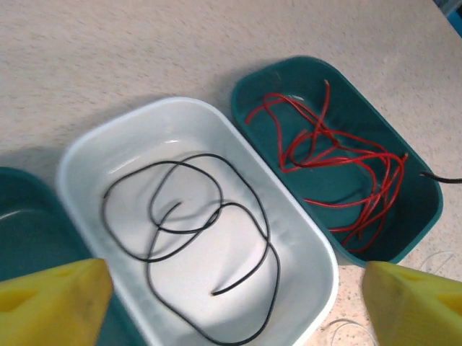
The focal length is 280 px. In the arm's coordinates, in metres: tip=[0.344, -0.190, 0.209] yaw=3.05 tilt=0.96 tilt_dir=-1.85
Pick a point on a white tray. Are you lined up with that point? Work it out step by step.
White tray: pixel (175, 127)
Spot straight below the gripper: (184, 299)
Gap right in the picture ≈ -0.025 m
Gap up in the picture ≈ 0.172 m
Picture right, in the arm's axes = (cos(yaw), sin(yaw)) = (cos(3.05), sin(3.05)) = (-0.996, 0.091)
Picture up, in the arm's axes = (-sin(yaw), cos(yaw)) = (-0.091, -0.996)
Move = gap right · picture right + gap up · picture up = -0.025 · (-0.996, 0.091) + 0.172 · (-0.091, -0.996) = (0.009, -0.174) m
New position = tip + move = (0.344, -0.190) + (0.009, -0.174) = (0.353, -0.364) m
Distance to move = √(0.009² + (-0.174)²) = 0.174 m
Lined up (within 0.02 m)? 0.174 ≥ 0.02, so no
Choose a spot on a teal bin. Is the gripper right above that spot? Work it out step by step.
Teal bin: pixel (297, 77)
Spot straight below the gripper: (184, 299)
Gap right in the picture ≈ 0.124 m
Gap up in the picture ≈ 0.267 m
Picture right, in the arm's axes = (cos(yaw), sin(yaw)) = (cos(3.05), sin(3.05)) = (-0.996, 0.091)
Picture up, in the arm's axes = (-sin(yaw), cos(yaw)) = (-0.091, -0.996)
Move = gap right · picture right + gap up · picture up = 0.124 · (-0.996, 0.091) + 0.267 · (-0.091, -0.996) = (-0.148, -0.255) m
New position = tip + move = (0.344, -0.190) + (-0.148, -0.255) = (0.196, -0.445) m
Distance to move = √((-0.148)² + (-0.255)²) = 0.295 m
Lined up (within 0.02 m)? 0.295 ≥ 0.02, so no
